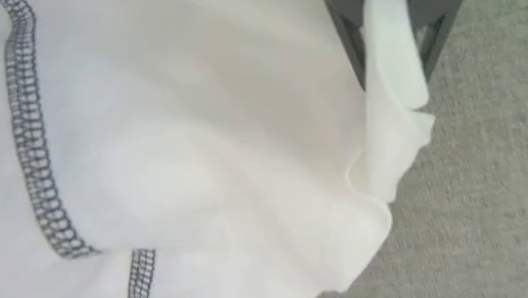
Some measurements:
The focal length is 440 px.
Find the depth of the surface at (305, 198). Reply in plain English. Somewhere near 130 mm.
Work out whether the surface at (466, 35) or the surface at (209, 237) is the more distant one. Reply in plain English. The surface at (209, 237) is further away.
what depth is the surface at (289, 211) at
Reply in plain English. Approximately 132 mm.
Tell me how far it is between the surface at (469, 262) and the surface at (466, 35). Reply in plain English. ~75 mm
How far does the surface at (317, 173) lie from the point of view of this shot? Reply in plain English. 127 mm.
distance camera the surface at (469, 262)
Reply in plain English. About 137 mm.
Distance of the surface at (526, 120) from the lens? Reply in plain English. The depth is 115 mm.
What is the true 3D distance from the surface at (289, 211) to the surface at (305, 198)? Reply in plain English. Straight line: 6 mm.
